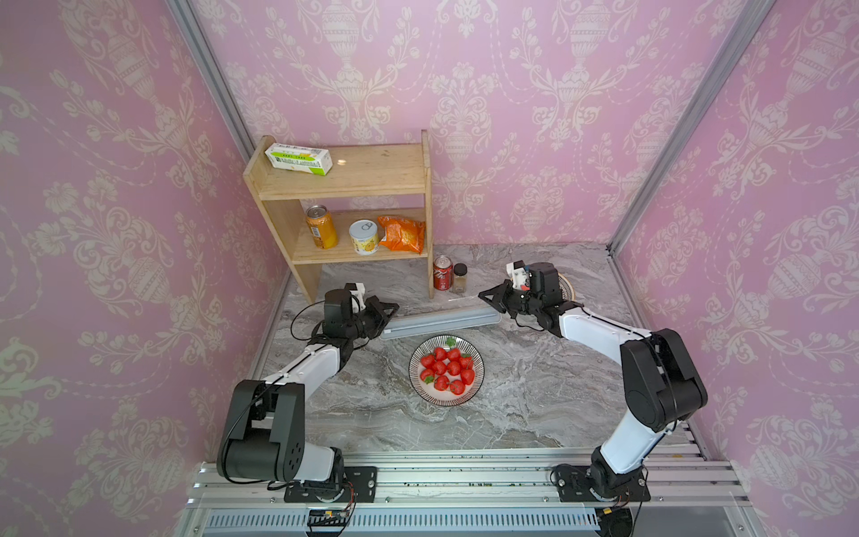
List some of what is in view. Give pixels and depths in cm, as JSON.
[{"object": "striped plate of strawberries", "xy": [429, 393], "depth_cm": 87.2}, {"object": "wooden two-tier shelf", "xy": [279, 200], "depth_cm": 74.1}, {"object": "small brown spice jar", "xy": [460, 270], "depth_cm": 103.8}, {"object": "red strawberries pile", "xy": [453, 369], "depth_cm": 89.3}, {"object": "orange drink can", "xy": [322, 224], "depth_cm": 85.0}, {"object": "orange snack bag", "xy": [400, 235], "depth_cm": 90.0}]
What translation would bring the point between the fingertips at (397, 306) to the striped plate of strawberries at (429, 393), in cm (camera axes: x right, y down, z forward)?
8.5, 22.6, -2.1
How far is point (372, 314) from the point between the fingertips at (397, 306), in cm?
10.5
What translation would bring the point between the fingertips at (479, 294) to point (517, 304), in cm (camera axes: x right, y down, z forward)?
7.9, 2.0, -10.3
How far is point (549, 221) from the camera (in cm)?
117.8
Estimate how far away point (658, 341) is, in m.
0.525
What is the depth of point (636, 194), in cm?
108.5
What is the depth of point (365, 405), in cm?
87.0
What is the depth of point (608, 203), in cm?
111.9
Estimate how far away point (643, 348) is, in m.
0.494
